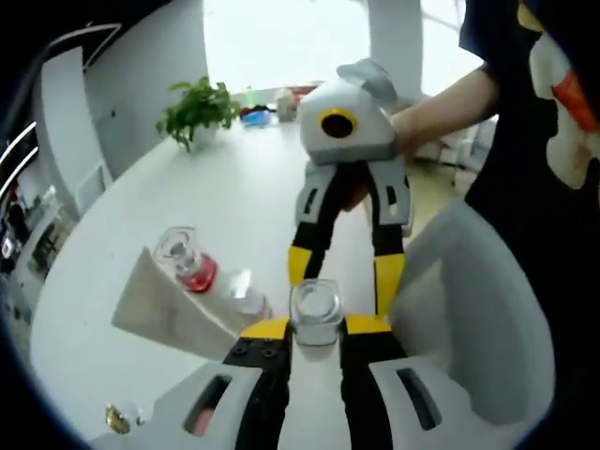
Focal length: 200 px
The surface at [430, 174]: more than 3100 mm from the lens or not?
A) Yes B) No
B

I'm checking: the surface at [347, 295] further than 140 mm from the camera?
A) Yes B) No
A

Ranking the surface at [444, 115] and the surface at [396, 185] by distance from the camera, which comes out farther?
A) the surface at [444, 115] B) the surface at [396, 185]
A

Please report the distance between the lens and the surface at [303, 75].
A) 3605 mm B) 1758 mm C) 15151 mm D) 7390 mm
B

